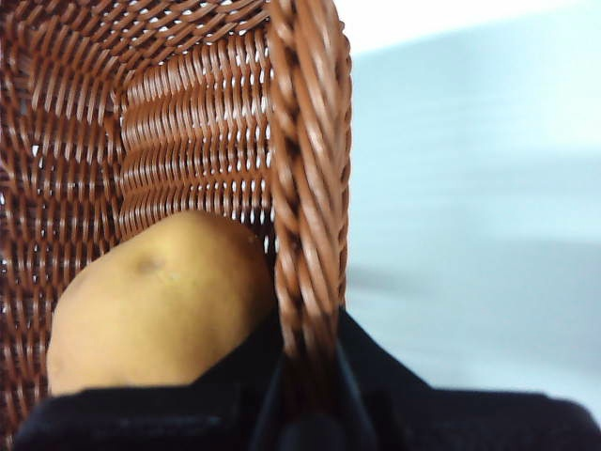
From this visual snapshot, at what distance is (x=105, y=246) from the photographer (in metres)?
0.23

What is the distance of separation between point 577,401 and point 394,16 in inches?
11.77

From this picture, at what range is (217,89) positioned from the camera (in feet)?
0.65

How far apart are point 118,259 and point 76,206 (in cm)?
10.7

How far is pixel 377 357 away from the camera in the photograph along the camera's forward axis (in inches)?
3.60

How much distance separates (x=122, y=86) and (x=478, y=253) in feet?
0.75

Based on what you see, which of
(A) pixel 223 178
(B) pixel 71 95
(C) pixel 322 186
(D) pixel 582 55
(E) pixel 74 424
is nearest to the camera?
(E) pixel 74 424

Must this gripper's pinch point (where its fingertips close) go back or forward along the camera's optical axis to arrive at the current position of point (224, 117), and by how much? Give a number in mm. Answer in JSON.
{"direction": "forward", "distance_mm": 73}

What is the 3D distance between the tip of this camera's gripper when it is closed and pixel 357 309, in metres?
0.18

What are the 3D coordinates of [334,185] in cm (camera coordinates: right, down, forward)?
(0.6, -0.9, 9.5)

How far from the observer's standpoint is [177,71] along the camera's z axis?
0.21 meters

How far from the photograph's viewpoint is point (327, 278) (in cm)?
9.6

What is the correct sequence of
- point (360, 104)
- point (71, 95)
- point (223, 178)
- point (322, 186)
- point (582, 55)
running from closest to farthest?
point (322, 186)
point (223, 178)
point (71, 95)
point (582, 55)
point (360, 104)

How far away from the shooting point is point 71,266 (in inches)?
8.77

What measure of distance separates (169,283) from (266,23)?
0.12 meters

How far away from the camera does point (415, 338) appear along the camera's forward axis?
268 millimetres

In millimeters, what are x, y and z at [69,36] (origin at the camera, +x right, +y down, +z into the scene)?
(-119, -94, 211)

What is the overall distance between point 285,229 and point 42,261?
0.18 metres

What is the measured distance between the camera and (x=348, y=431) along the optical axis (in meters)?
0.08

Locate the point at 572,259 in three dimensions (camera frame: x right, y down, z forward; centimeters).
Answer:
(14.7, 2.0, 23.7)

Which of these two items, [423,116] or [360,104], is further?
[360,104]

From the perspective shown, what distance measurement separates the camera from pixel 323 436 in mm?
75

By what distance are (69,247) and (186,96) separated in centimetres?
10.1

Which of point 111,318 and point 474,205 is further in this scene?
point 474,205

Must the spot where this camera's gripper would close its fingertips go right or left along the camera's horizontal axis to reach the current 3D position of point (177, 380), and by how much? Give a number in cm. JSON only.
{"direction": "left", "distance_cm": 3.9}

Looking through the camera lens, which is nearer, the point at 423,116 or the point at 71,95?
the point at 71,95

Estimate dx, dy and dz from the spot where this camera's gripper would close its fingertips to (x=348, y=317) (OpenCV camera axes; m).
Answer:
(0.010, -0.005, -0.013)
